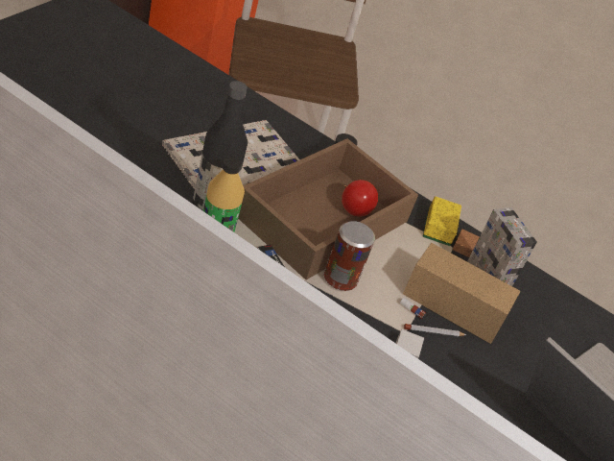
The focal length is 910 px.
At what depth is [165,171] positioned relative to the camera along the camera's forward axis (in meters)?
1.799

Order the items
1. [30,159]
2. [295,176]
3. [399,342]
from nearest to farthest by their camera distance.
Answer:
[30,159], [399,342], [295,176]

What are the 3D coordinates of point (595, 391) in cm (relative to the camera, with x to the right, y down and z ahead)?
(43.6, 24.3, 137.5)

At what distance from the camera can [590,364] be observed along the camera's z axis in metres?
1.668

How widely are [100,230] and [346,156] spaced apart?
78.7 cm

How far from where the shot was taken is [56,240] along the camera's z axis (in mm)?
1286

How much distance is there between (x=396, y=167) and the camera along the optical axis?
358.3 cm

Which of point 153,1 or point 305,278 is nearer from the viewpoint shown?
point 305,278

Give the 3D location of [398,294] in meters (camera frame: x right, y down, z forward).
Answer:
(0.171, 0.119, 1.699)

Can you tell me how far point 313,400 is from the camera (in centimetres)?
112.2

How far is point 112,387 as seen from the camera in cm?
139.0

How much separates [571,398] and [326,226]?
57.9 centimetres

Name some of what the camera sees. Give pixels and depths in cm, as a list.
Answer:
- can [349,255]: 160.5 cm
- sponge [442,221]: 182.0 cm

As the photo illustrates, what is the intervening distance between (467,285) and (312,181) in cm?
41.8

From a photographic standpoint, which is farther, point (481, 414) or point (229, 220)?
point (229, 220)

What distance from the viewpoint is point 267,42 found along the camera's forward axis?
3153 millimetres

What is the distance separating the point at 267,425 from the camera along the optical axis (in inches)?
47.37

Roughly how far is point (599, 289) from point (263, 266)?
2541 millimetres
